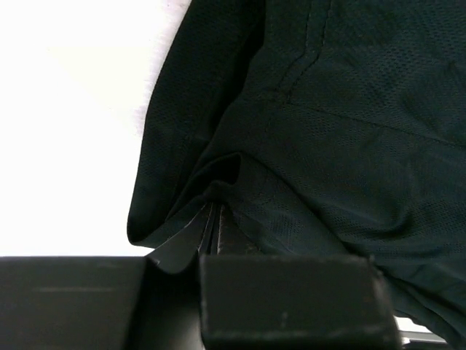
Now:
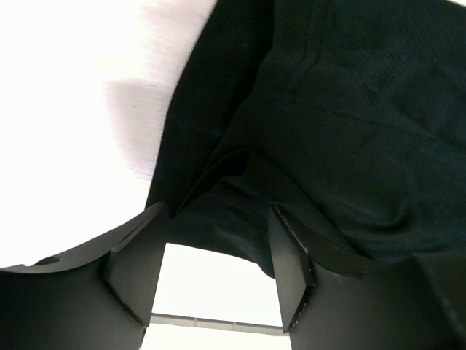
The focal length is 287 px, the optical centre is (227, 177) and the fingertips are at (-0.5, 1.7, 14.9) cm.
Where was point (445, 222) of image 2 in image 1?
[448, 227]
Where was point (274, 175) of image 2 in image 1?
[268, 180]
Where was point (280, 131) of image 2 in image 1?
[274, 135]
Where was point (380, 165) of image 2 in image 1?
[382, 169]
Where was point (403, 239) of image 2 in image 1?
[403, 244]
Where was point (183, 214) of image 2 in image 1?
[169, 220]
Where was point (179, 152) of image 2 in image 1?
[162, 157]
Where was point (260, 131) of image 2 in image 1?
[251, 135]
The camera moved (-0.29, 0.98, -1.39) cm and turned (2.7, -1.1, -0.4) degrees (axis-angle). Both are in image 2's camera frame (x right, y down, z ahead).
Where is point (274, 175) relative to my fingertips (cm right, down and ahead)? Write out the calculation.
Match in image 1: (268, 180)
Lens distortion: small
Without the rotation = (268, 180) rotated by (-2.7, 1.1, 0.4) degrees = (274, 194)
Shift in y = 194 - 175 = 19 px
Pixels from centre = 194 - 177 = 17 px
Depth = (focal length * move down - pixels from centre * move ahead) / shift = (287 * 0.98 - 17 * (-1.39)) / 19 = (281.26 - (-23.63)) / 19 = 304.89 / 19 = 16.0 cm
Right of the camera = (x - centre x) * depth / focal length = (274 - 227) * 16.0 / 287 = 2.6 cm
Down from the camera = (y - centre y) * depth / focal length = (175 - 177) * 16.0 / 287 = -0.1 cm
Offset = (right, down, depth) - fingertips = (2.6, -0.1, 16.0) - (-0.5, 1.7, 14.9) = (3.1, -1.8, 1.1) cm
Is that point where the fingertips would close? no
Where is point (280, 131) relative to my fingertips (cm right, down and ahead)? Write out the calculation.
Match in image 1: (274, 135)
Lens distortion: small
Without the rotation = (274, 135) rotated by (-2.7, 1.1, 0.4) degrees = (280, 149)
Shift in y = 149 - 131 = 18 px
Pixels from centre = 149 - 177 = -28 px
Depth = (focal length * move down - pixels from centre * move ahead) / shift = (287 * 0.98 - (-28) * (-1.39)) / 18 = (281.26 - 38.92) / 18 = 242.34 / 18 = 13.5 cm
Right of the camera = (x - centre x) * depth / focal length = (280 - 227) * 13.5 / 287 = 2.5 cm
Down from the camera = (y - centre y) * depth / focal length = (131 - 177) * 13.5 / 287 = -2.2 cm
Offset = (right, down, depth) - fingertips = (2.5, -2.2, 13.5) - (-0.5, 1.7, 14.9) = (3.0, -3.9, -1.4) cm
Is that point where the fingertips would close? no
